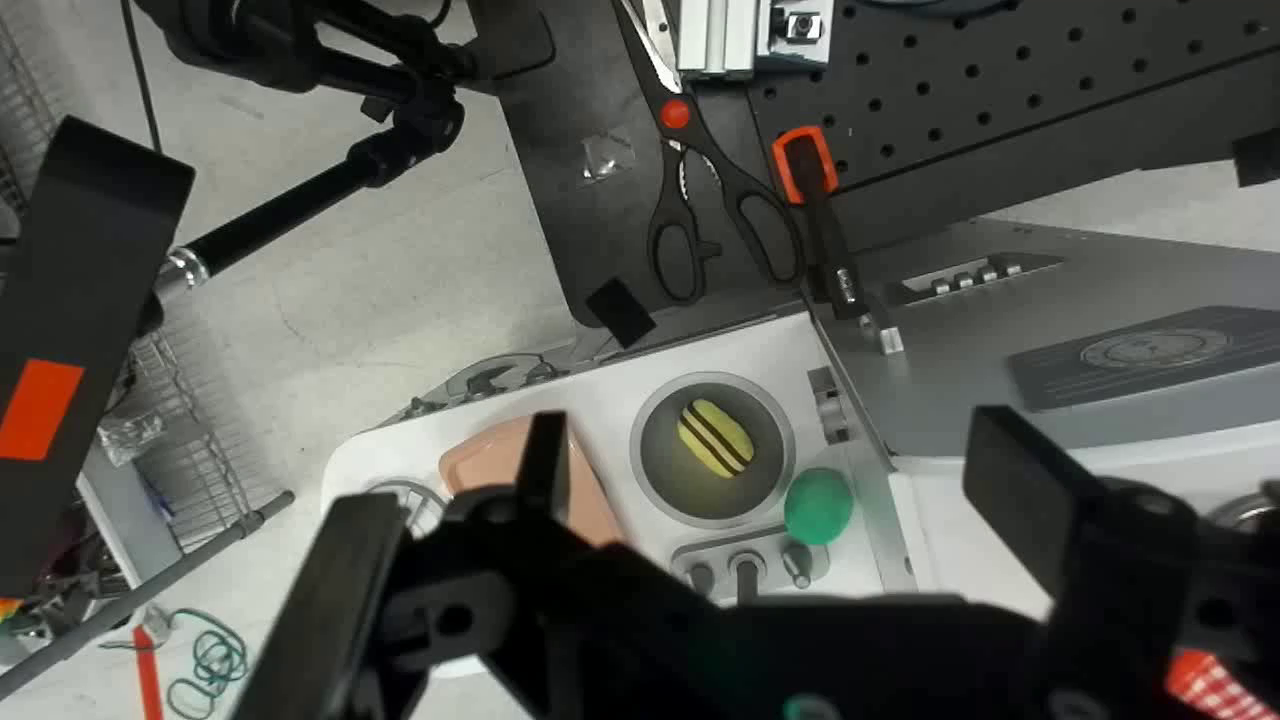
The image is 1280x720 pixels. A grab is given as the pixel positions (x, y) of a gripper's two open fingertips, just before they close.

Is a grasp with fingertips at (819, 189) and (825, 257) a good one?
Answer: No

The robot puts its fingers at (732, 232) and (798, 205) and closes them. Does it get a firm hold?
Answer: No

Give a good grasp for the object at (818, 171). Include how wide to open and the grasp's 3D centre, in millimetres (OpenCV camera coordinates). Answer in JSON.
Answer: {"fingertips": [[789, 234], [856, 212]], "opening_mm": 39, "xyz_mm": [105, -79, 421]}

